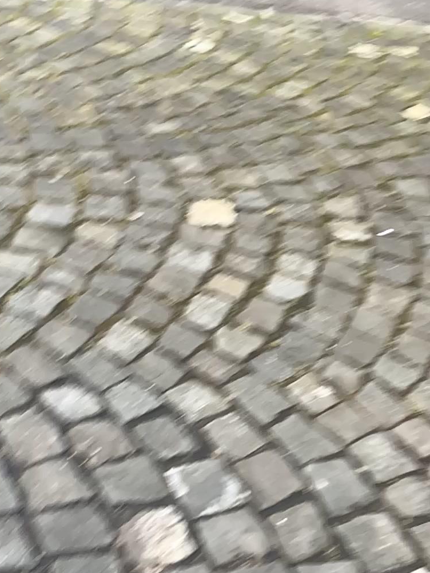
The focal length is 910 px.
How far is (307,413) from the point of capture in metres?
1.52

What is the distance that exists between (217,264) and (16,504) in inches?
29.7

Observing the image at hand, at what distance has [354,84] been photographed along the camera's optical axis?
2.84m

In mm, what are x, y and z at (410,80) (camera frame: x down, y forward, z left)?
(-664, 2960, -631)

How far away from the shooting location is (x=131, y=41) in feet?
9.44

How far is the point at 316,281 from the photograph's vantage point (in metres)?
1.86

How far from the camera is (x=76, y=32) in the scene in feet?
9.41

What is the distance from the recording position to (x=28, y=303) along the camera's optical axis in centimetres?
166

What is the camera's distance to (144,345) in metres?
1.61

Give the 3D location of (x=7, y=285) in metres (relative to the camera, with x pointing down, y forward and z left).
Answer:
(0.00, 1.69, 0.38)

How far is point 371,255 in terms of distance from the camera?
6.49 feet

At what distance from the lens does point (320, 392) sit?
1567 millimetres

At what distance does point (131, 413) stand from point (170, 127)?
1.10 m

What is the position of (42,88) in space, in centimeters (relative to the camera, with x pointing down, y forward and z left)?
(-53, 247, 46)
